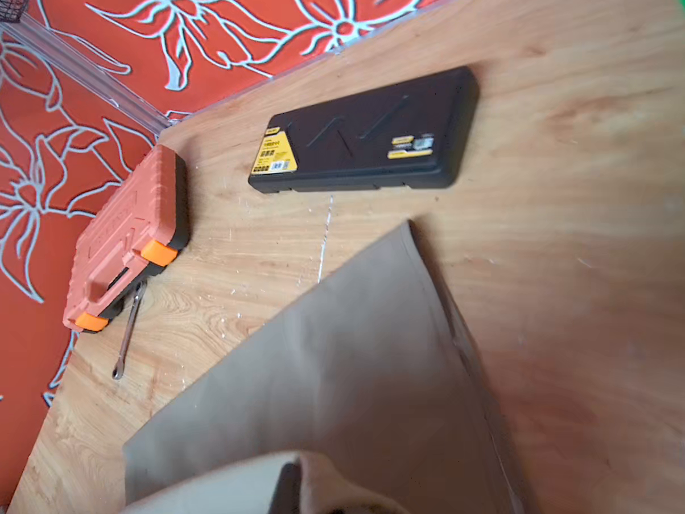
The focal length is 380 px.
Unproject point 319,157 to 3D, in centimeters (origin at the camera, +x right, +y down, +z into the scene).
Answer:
(-2.5, -9.2, 38.3)

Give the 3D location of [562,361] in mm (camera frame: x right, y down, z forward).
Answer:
(121, 54, 225)

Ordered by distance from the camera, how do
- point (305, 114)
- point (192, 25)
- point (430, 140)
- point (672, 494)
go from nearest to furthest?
point (672, 494), point (430, 140), point (305, 114), point (192, 25)

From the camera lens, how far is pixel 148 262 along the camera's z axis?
0.512m

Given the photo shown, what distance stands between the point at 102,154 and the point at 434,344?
74.8 cm

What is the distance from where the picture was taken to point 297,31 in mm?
529

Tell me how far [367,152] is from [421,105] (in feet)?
0.185

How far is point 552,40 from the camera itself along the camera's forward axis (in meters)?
0.311

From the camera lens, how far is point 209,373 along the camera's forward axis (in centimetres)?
39.4

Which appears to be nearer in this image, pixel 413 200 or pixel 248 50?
pixel 413 200

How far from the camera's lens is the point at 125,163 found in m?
0.757

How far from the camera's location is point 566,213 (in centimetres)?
25.5

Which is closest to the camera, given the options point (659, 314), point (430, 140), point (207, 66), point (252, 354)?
point (659, 314)

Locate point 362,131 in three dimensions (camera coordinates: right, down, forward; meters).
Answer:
(0.017, -0.109, 0.363)

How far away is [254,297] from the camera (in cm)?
40.4

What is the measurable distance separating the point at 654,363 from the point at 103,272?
61.7 cm

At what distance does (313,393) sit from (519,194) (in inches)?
8.19

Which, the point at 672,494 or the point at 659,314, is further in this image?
the point at 659,314

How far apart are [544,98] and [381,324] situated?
0.195m

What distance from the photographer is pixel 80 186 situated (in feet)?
2.272

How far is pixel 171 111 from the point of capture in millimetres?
765

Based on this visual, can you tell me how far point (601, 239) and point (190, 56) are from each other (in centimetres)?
62.7

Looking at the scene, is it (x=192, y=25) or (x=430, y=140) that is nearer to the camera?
(x=430, y=140)
